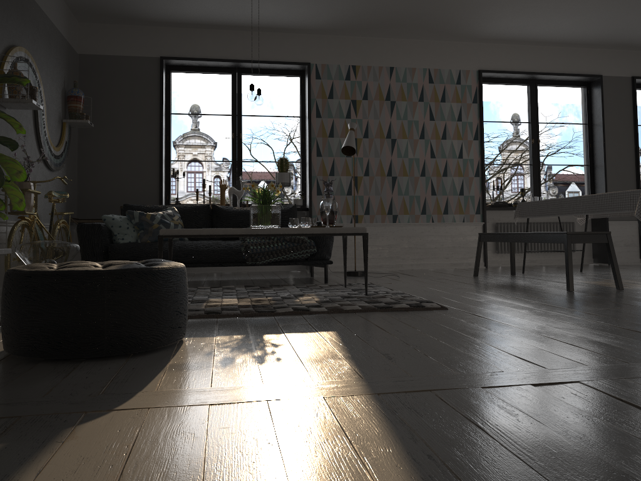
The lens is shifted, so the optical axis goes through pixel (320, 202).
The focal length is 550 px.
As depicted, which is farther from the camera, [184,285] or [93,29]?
[93,29]

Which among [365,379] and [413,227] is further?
[413,227]

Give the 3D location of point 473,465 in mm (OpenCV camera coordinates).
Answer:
(301, 517, 1091)

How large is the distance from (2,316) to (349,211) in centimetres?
512

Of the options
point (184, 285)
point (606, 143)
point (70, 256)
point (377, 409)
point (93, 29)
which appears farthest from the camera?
point (606, 143)

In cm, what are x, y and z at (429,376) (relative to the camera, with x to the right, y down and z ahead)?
(35, 55, 176)

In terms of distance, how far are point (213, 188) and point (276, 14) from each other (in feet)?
103

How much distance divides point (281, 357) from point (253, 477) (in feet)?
3.37

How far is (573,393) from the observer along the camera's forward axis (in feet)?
5.18

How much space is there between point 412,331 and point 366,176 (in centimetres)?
456

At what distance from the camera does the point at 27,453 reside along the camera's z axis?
3.85 ft

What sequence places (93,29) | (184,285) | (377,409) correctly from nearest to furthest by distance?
(377,409) → (184,285) → (93,29)

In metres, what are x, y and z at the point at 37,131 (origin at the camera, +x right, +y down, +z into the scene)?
(-2.59, -0.65, 5.07)

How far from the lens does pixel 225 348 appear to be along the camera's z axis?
2.24 metres

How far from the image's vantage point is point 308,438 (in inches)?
48.9

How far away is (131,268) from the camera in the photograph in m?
2.12

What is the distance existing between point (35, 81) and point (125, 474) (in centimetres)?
474

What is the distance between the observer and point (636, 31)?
7048 millimetres

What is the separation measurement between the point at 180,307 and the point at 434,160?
541 centimetres

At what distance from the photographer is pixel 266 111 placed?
38097 mm

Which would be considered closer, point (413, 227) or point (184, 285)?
point (184, 285)

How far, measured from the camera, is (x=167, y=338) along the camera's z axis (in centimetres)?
222

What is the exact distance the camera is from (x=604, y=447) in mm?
1172
